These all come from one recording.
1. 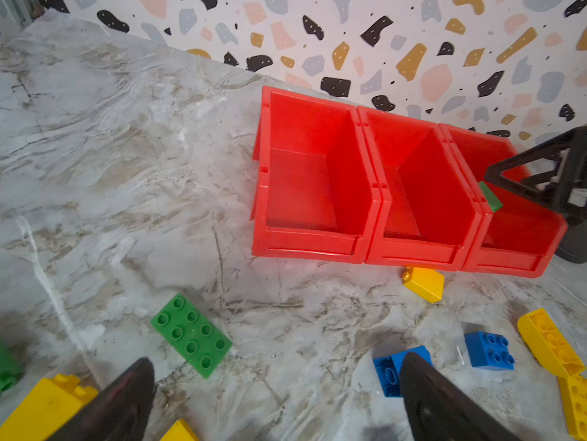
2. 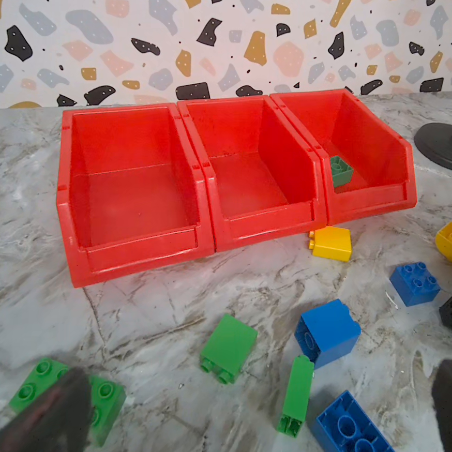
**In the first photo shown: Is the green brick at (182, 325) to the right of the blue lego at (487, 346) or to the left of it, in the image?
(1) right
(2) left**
(2)

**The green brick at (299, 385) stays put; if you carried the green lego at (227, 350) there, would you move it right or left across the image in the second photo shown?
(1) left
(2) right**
(2)

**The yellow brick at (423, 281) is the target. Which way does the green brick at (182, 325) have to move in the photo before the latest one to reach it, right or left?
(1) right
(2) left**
(1)

